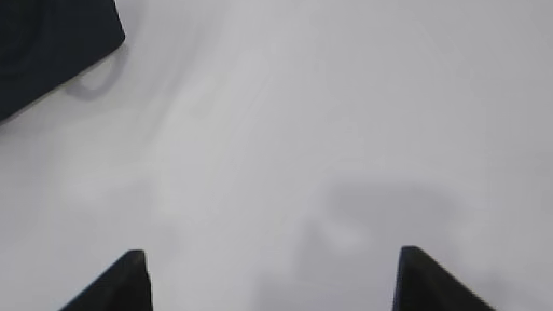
### How should I move, left or right, to get my gripper in line with the bag at 23,15?
Left

### i need the depth for the bag at 23,15
Approx. 418 mm

### What's the gripper-frame vertical offset between the gripper's line and the bag at 23,15?
13 mm up

